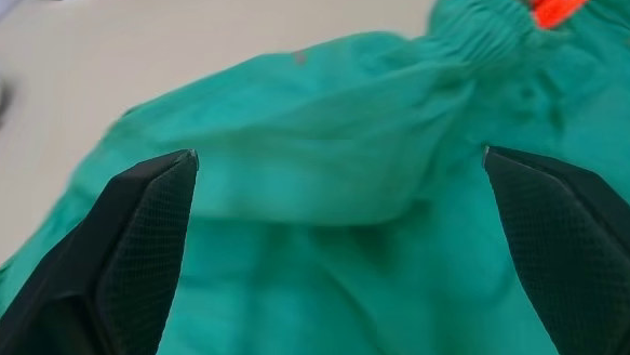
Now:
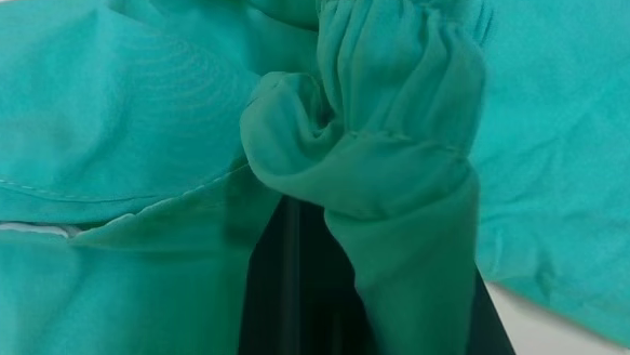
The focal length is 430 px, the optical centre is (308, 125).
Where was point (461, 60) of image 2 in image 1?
moved
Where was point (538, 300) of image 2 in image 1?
out of view
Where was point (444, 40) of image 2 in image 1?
moved
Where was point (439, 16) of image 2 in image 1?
moved
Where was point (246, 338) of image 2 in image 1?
on the gripper
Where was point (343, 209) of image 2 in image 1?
moved
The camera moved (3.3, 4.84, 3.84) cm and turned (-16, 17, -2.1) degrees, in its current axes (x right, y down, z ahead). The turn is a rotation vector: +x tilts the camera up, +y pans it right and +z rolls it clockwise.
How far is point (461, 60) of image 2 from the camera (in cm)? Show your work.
In image 1: it moved, so can't triangulate
Depth: about 6.3 cm
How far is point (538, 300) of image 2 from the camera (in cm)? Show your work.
In image 1: out of view, so can't triangulate
Depth: about 13.3 cm
